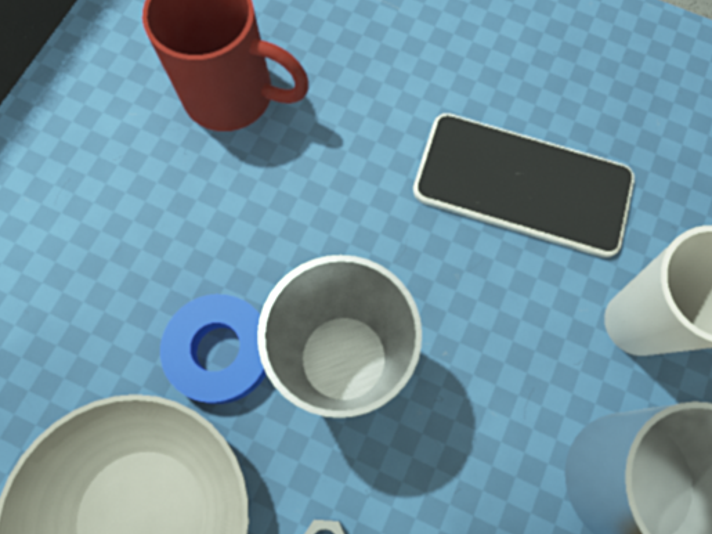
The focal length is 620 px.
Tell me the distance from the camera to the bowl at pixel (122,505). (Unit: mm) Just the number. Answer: 388
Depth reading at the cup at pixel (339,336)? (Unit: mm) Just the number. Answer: 418
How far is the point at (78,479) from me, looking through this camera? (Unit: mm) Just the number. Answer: 388
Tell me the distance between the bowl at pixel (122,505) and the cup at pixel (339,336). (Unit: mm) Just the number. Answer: 169
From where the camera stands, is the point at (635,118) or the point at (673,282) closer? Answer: point at (673,282)
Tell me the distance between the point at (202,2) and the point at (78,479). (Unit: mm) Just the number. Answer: 322
